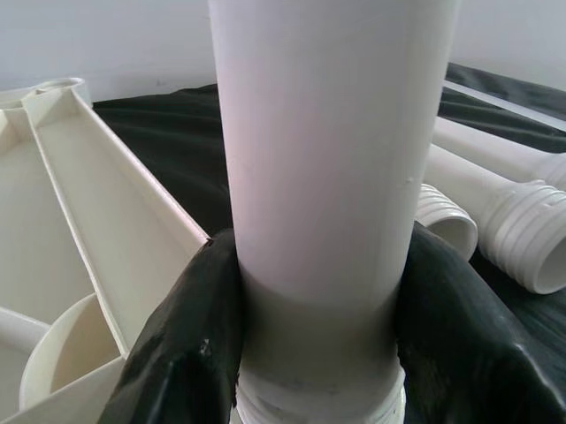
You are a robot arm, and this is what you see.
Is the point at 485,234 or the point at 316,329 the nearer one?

The point at 316,329.

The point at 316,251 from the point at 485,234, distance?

About 5.8 inches.

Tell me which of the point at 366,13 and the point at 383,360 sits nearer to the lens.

The point at 366,13.

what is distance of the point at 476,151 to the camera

About 8.8 inches.

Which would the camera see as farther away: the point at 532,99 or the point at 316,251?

The point at 532,99.

